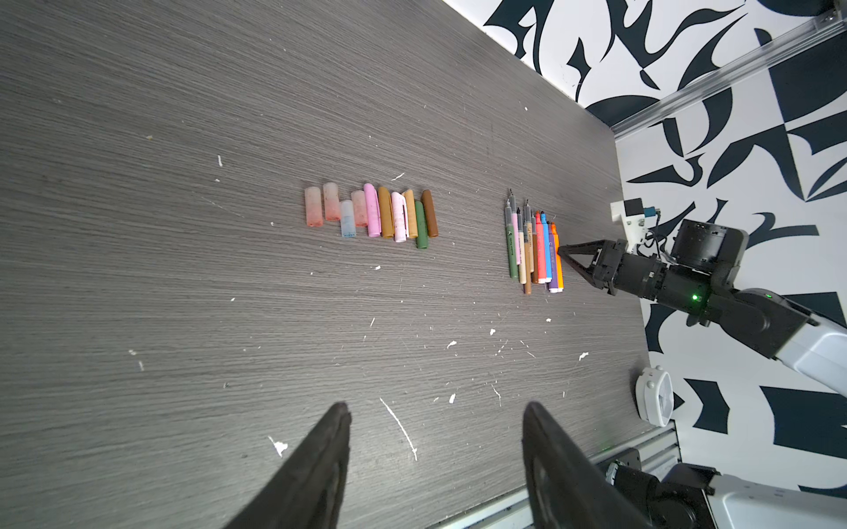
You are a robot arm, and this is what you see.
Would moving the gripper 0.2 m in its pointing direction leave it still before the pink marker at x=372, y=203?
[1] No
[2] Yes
[2] Yes
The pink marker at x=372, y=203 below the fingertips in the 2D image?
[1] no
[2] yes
[1] no
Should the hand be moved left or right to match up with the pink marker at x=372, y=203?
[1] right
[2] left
[2] left
